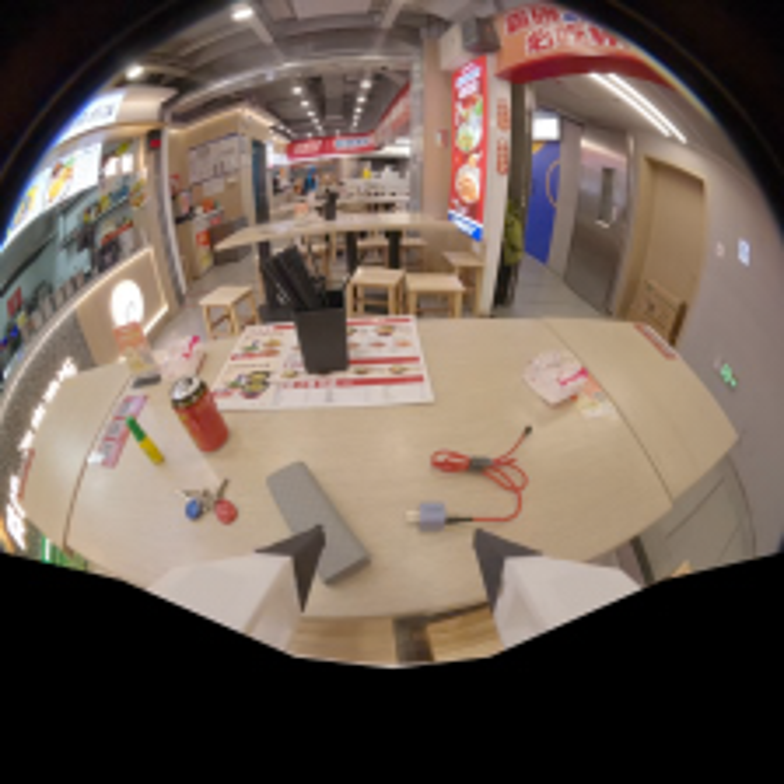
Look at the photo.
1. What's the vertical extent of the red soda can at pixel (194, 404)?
Its top is 11.3 centimetres up.
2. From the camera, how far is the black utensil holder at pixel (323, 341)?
51.5 centimetres or so.
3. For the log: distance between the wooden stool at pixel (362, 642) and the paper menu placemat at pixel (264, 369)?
It's about 57.9 centimetres.
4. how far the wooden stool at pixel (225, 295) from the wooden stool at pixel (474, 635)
Around 198.4 centimetres.
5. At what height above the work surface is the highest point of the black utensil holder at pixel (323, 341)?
It reaches 11.7 centimetres.
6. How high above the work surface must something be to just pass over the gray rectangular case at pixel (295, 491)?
It reaches 2.9 centimetres.
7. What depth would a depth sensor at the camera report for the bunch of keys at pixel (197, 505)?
Estimated at 33.4 centimetres.
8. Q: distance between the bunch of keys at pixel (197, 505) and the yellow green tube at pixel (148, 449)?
approx 14.2 centimetres
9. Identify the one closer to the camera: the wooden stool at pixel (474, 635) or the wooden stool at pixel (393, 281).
The wooden stool at pixel (474, 635), it seems.
